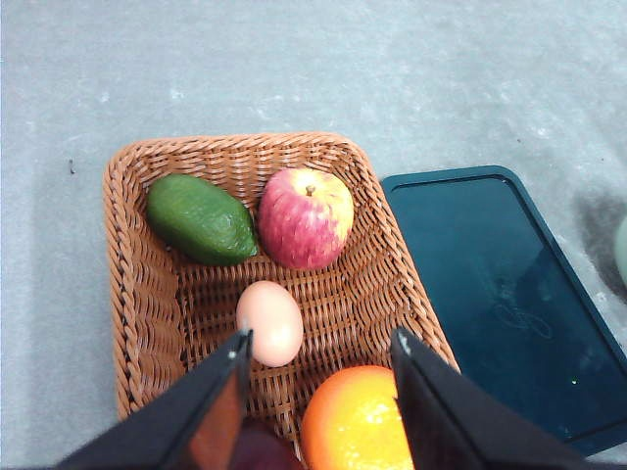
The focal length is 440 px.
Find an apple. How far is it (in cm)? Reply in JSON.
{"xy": [307, 216], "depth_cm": 30.1}
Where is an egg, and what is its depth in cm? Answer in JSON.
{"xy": [270, 322], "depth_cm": 28.7}
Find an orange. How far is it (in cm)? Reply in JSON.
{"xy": [358, 421], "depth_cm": 24.7}
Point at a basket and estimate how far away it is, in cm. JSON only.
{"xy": [132, 294], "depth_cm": 26.5}
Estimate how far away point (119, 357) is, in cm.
24.4
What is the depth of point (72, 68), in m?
0.433
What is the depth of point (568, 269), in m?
0.423
